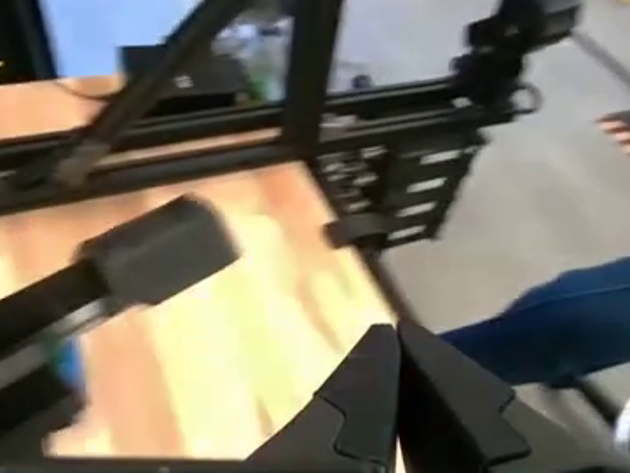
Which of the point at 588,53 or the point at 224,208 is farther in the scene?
the point at 588,53

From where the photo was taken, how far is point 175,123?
0.550m

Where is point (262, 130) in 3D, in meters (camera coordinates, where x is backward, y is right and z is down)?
(-0.583, -0.053, -0.108)

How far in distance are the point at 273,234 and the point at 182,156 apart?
0.116 m

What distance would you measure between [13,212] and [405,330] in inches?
18.97

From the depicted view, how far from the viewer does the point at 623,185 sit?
1807mm

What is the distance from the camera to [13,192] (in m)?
0.488

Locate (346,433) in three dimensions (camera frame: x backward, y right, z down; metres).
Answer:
(-0.063, 0.004, 0.022)

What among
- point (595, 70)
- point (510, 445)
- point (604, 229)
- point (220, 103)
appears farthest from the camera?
point (595, 70)

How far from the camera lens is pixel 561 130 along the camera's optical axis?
196.5 centimetres

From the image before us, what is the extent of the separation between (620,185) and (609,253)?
1.120 feet

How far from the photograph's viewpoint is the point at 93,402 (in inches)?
15.11

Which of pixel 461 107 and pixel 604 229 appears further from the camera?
pixel 604 229

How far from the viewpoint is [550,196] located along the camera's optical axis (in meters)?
1.722

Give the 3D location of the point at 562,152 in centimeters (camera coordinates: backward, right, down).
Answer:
(-187.9, 83.1, -28.0)

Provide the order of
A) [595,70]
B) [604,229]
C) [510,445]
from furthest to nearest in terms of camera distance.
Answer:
[595,70] → [604,229] → [510,445]

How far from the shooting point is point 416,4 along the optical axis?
7.549 ft

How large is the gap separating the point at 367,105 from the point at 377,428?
0.591 m

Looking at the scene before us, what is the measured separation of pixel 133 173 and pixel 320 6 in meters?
0.218

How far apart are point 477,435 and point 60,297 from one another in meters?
0.172

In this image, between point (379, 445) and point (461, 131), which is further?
point (461, 131)

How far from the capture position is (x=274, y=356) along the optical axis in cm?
42.4

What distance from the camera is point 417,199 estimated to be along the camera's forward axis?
717 millimetres
